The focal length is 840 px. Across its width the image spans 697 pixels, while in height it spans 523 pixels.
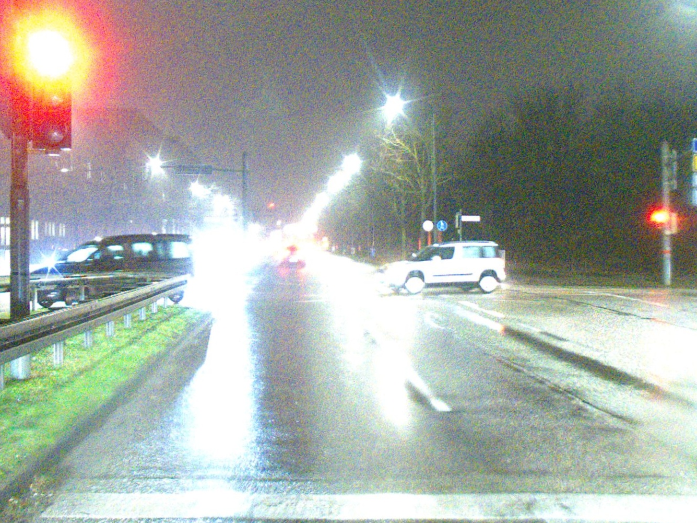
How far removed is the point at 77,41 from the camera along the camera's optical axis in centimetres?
860

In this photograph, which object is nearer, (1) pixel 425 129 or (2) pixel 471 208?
(2) pixel 471 208

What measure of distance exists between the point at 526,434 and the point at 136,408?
3671mm

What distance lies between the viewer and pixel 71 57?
8.52m

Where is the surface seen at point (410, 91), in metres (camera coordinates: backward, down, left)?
(-58.96, -11.32, -4.29)

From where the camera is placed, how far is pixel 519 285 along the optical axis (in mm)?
28407

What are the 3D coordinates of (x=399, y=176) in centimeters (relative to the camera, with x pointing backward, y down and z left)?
(-5725, -550, -347)

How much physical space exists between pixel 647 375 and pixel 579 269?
41744 mm

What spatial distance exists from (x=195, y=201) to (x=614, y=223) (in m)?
28.6

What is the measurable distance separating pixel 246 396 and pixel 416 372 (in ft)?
8.93

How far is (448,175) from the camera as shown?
52.9 m

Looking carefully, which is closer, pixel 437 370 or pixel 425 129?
pixel 437 370

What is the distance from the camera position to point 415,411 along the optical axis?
8.32 metres

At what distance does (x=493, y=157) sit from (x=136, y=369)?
68169 millimetres

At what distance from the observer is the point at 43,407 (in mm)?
6874

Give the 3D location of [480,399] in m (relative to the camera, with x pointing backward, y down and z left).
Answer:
(-8.96, 1.38, -1.39)

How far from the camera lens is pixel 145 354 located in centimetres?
1065

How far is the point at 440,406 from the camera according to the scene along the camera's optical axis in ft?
28.4

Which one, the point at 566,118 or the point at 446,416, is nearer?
the point at 446,416

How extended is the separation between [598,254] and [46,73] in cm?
4704

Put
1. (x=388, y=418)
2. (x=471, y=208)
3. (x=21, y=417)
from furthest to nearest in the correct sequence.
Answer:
(x=471, y=208)
(x=388, y=418)
(x=21, y=417)

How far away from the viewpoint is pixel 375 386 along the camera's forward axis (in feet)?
32.2

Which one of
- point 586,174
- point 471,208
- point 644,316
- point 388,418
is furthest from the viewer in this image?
point 586,174
